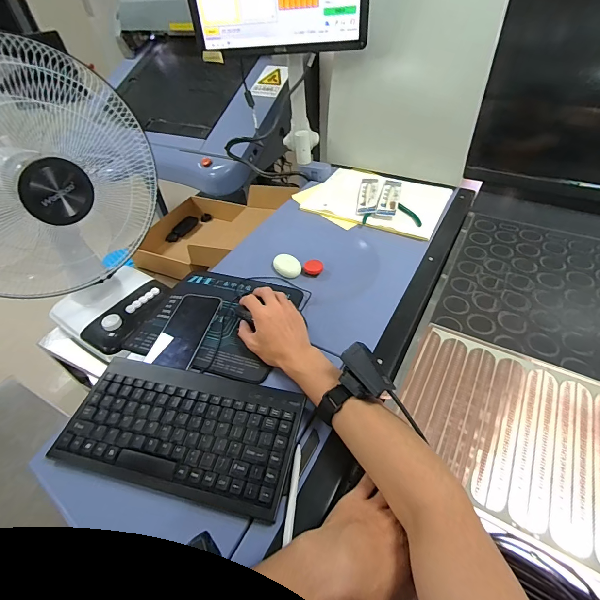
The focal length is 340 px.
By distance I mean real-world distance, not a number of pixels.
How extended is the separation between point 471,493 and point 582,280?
475 millimetres

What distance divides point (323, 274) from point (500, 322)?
326 mm

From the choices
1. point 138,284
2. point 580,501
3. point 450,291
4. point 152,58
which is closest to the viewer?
point 580,501

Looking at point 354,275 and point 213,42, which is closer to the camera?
point 354,275

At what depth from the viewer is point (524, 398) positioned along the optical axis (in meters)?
0.454

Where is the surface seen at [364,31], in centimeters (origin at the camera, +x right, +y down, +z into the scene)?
(13.7, -57.1, 71.4)

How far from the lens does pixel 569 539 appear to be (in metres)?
0.342

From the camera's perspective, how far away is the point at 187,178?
1.482m

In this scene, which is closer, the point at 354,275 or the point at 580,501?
the point at 580,501

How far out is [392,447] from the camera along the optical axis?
33.8 cm

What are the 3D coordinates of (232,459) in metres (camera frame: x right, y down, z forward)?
(-0.079, 0.186, 0.392)

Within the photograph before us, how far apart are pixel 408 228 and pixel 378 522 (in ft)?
1.918

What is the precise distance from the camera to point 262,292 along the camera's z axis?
536 millimetres

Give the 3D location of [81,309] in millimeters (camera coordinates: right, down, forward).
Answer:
(-603, 26, 929)

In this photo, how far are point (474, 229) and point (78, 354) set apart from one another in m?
1.062

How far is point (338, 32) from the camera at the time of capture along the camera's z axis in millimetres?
717

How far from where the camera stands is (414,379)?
484 mm

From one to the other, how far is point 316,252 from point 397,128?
423 mm

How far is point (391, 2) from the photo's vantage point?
0.725m

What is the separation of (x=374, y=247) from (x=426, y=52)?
467mm

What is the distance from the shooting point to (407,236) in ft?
2.399

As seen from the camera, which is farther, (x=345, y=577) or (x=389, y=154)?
(x=389, y=154)

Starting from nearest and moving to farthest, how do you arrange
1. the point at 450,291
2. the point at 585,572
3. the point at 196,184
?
the point at 585,572 → the point at 450,291 → the point at 196,184
